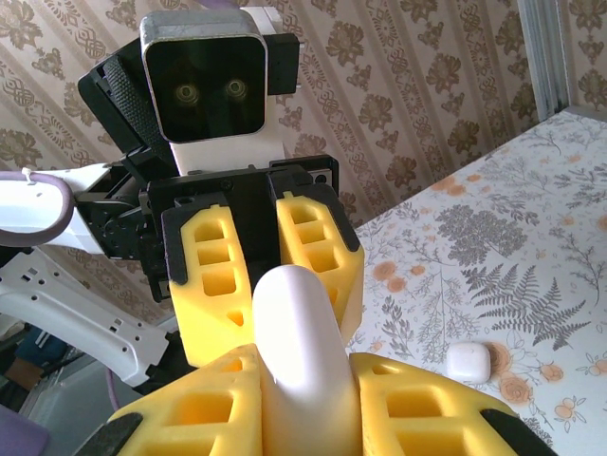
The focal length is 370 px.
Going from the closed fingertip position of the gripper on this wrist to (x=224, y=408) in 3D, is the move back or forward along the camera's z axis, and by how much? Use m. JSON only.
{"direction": "back", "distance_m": 0.022}

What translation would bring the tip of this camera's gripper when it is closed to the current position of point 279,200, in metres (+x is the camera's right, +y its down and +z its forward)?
(-0.012, -0.046, 0.055)

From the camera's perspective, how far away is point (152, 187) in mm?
158

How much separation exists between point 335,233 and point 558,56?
75.9 centimetres

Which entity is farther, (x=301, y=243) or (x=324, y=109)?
(x=324, y=109)

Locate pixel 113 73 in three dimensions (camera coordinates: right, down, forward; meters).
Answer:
(-0.106, -0.085, 0.202)

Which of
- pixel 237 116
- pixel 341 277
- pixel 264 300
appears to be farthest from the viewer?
pixel 237 116

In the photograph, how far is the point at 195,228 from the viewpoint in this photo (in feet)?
0.441

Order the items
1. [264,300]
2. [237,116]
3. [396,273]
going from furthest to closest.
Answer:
[396,273] → [237,116] → [264,300]

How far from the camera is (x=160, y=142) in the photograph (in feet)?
0.720

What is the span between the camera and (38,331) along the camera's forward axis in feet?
2.880

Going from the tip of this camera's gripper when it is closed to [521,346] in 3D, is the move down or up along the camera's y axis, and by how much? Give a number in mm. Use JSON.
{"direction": "down", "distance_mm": 94}

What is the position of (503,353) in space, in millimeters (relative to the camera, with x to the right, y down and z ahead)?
(217, 139, 405)

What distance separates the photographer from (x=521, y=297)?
0.443 m

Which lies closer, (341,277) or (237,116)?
(341,277)

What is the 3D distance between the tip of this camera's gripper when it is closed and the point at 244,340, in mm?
24

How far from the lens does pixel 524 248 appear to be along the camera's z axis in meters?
0.493

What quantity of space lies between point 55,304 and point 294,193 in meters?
0.368

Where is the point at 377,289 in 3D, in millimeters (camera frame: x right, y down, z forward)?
(109, 95, 572)

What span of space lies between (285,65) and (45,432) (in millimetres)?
848

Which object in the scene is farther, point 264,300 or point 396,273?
point 396,273

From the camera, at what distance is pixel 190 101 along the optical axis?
0.136 m

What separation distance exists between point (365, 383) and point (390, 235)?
0.598 meters

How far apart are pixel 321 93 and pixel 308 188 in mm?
554

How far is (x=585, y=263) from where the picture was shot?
0.435m

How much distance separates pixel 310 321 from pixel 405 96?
27.15 inches

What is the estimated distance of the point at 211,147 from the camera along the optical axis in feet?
0.524
